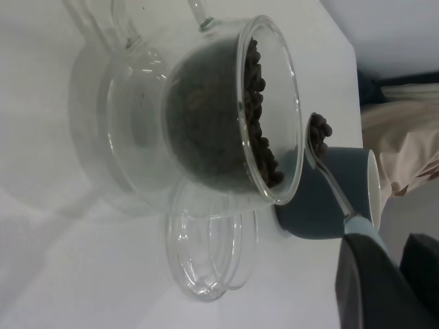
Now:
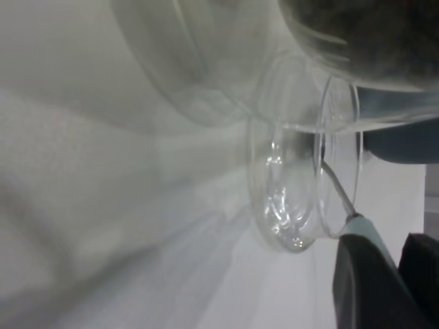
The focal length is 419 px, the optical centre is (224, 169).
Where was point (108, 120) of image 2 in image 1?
[73, 215]
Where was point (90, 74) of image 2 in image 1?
[64, 191]
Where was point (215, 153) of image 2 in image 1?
[143, 233]
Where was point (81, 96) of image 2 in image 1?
[59, 203]
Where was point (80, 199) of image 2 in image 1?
[55, 259]
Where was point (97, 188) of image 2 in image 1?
[64, 253]
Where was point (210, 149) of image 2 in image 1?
[139, 230]
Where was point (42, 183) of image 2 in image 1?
[35, 249]
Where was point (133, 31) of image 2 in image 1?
[90, 166]
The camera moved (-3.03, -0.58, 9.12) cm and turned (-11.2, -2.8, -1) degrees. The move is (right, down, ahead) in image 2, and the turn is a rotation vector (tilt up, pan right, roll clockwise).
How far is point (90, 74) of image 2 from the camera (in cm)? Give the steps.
In image 1: (64, 191)
Lens distortion: small
Without the rotation = (64, 191) rotated by (11.2, 2.8, 1) degrees = (86, 106)
Shift in y = 106 - 74 = 32 px
Pixels from centre = 106 - 169 = -63 px
Depth = (focal length × move down - pixels from centre × move ahead) / shift = (419 × (-0.58) - (-63) × 9.12) / 32 = (-243.02 - (-574.56)) / 32 = 331.54 / 32 = 10.4 cm
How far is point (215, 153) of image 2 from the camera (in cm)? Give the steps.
In image 1: (143, 233)
Lens distortion: small
Without the rotation = (143, 233) rotated by (11.2, 2.8, 1) degrees = (164, 149)
Shift in x = 164 - 215 = -51 px
Pixels from centre = 164 - 224 = -60 px
Depth = (focal length × move right - pixels from centre × move ahead) / shift = (419 × (-3.03) - (-60) × 9.12) / (-51) = (-1269.57 - (-547.2)) / (-51) = -722.37 / (-51) = 14.2 cm
